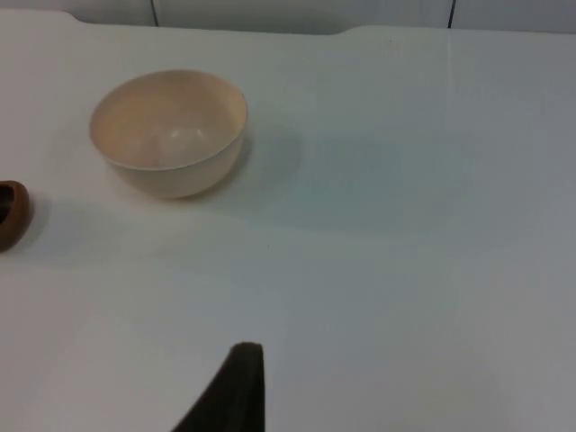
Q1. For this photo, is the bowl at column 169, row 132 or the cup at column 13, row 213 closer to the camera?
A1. That's the cup.

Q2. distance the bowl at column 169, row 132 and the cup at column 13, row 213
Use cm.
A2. roughly 17.2 centimetres

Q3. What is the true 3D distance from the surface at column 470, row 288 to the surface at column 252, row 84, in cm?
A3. The distance is about 35.6 centimetres.

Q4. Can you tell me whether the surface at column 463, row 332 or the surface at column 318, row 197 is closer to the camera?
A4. The surface at column 463, row 332 is closer to the camera.

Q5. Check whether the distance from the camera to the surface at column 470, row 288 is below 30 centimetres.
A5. No

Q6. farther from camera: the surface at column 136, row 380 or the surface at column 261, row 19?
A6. The surface at column 261, row 19 sits farther back.

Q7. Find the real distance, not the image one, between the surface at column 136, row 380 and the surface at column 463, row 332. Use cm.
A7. I get 25.5 centimetres.

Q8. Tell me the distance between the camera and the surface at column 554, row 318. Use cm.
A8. It's about 43.7 centimetres away.

